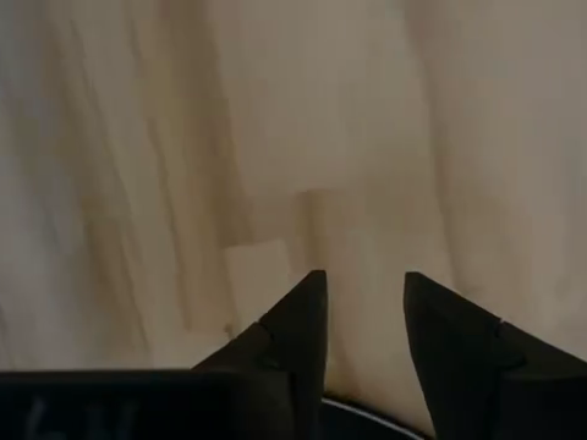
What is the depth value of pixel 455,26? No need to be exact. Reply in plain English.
Close to 20 cm.
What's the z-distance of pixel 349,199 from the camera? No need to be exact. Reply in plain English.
23 cm from the camera.
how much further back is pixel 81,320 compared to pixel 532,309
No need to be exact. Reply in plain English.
It's 8 cm deeper.
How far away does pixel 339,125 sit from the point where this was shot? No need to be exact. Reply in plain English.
It's roughly 22 cm from the lens.
